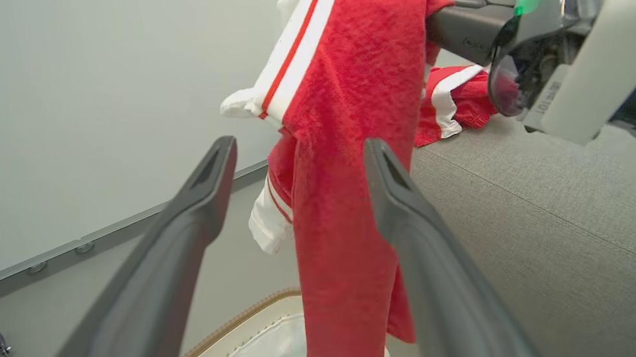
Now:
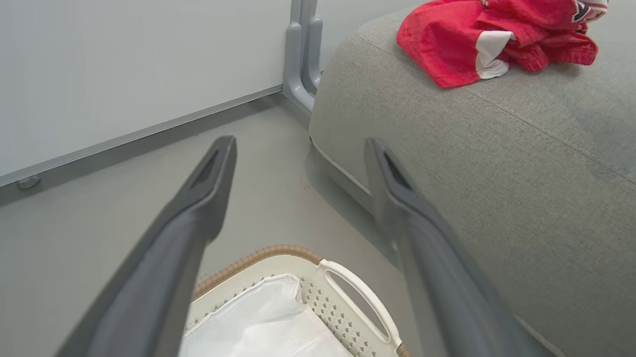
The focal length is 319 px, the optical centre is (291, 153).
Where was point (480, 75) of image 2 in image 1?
[441, 134]
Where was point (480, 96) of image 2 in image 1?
[439, 155]
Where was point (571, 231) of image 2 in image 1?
[519, 260]
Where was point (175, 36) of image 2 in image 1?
[202, 119]
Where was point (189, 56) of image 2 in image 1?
[214, 133]
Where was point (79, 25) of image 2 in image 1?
[130, 120]
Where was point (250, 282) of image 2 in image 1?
[269, 319]
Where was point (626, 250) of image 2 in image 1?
[563, 272]
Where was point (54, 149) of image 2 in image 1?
[109, 216]
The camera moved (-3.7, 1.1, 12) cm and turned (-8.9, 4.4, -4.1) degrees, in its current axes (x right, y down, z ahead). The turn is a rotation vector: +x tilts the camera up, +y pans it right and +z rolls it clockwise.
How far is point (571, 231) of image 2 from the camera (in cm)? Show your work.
Same point in image 1: (519, 260)
Lens distortion: too large to triangulate
Depth by eye ~ 31.9 cm
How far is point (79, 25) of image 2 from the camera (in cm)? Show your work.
Same point in image 1: (130, 120)
Lens distortion: too large to triangulate
Depth by eye ~ 49.6 cm
